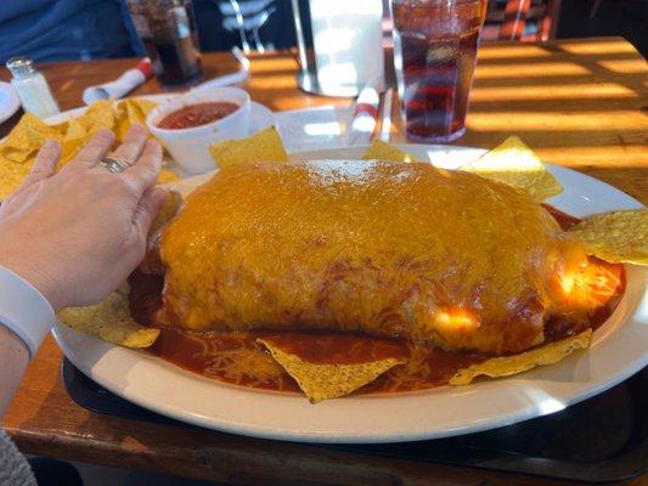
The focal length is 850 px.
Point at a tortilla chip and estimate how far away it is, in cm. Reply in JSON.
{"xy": [328, 373], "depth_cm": 58.0}
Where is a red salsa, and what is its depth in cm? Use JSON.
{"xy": [197, 114], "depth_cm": 85.8}
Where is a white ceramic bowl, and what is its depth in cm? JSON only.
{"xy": [201, 135], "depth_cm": 81.9}
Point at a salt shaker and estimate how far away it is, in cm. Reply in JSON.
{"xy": [32, 88], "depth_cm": 97.4}
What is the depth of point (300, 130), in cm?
89.6
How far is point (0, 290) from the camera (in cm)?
55.7
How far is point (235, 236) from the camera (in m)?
0.625
